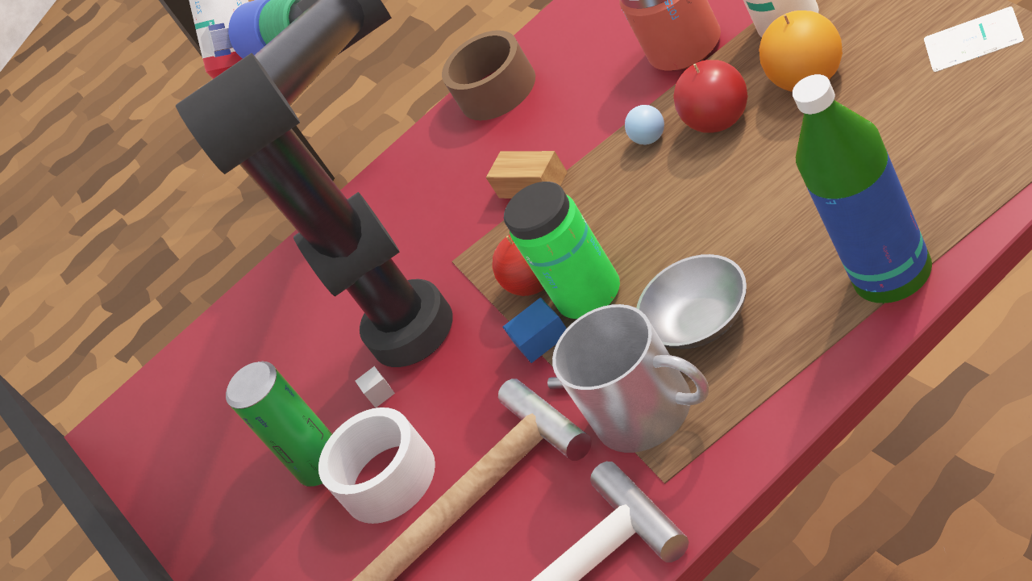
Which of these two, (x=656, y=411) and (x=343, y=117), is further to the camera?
(x=343, y=117)

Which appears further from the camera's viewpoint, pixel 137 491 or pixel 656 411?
pixel 137 491

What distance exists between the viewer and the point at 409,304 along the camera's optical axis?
161.2 centimetres

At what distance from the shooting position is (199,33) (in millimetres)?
1941

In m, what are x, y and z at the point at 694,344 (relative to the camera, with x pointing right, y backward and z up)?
(0.155, -1.444, -0.046)

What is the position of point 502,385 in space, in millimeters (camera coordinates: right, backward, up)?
(-12, -1517, -86)

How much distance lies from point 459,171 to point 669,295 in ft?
1.228

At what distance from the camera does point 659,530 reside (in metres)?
1.330

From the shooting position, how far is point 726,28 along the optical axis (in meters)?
1.759

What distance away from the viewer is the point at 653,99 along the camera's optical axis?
5.692ft

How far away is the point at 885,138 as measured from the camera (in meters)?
1.543

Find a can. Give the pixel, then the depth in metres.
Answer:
(280, 419), 1.509 metres

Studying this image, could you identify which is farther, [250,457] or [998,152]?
[250,457]

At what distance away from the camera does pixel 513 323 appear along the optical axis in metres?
1.560

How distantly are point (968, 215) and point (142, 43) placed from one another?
260.8 centimetres

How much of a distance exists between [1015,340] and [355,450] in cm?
97.2

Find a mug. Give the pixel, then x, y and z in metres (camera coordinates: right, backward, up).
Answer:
(634,396), at (0.098, -1.380, -0.088)

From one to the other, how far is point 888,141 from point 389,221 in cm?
55.0

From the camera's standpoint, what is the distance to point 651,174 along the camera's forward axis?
5.432 feet
